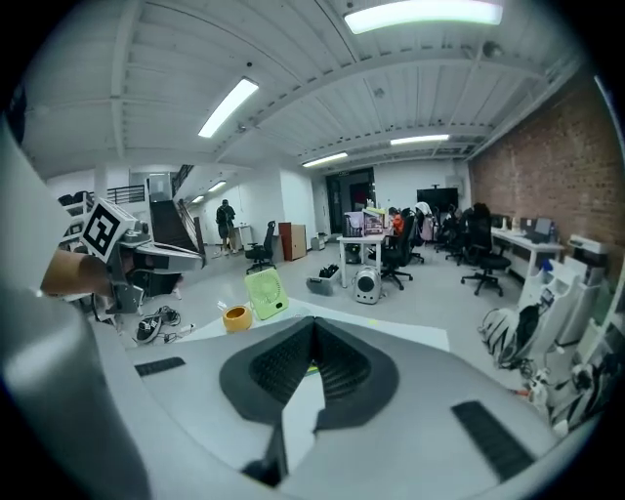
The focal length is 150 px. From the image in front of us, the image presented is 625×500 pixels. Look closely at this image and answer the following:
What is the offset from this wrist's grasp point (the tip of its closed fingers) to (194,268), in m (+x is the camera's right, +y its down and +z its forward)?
(-0.173, -0.023, 0.081)

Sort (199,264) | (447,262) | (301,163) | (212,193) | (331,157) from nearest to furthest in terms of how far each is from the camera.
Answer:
(199,264)
(447,262)
(331,157)
(301,163)
(212,193)

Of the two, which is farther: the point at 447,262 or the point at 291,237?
the point at 291,237

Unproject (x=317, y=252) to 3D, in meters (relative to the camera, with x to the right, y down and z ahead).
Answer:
(0.121, 0.125, 4.412)

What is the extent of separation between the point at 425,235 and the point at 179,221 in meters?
8.526

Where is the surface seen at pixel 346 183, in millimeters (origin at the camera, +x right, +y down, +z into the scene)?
(1107, -2235, 4767)

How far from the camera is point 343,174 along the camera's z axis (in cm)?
464.0

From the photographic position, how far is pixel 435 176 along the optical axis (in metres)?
3.255

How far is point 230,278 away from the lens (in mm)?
2838

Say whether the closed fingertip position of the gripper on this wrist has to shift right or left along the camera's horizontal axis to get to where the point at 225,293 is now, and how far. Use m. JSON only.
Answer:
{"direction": "left", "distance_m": 1.494}

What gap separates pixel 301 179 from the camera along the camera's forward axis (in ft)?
13.544

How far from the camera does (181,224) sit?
5073 millimetres

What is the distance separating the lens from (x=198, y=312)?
1.695 m

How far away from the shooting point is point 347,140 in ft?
10.010

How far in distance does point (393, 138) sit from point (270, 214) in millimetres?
3494

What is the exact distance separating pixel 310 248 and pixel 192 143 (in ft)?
13.321

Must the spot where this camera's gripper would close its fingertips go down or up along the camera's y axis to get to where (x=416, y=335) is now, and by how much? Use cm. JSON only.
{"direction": "down", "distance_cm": 18.6}

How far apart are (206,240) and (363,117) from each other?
787.9cm

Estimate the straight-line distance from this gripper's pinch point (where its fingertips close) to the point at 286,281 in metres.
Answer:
2.543

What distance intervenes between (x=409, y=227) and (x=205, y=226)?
7813 mm

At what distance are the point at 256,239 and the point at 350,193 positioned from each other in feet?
11.240

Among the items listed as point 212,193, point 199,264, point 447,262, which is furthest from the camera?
point 212,193

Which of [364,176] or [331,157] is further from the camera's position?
[364,176]

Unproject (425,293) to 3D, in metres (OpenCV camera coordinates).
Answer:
(1.473, 0.598, 1.642)

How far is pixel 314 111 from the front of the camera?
1975mm

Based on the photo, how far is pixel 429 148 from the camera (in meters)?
2.845

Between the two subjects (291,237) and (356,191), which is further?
(356,191)
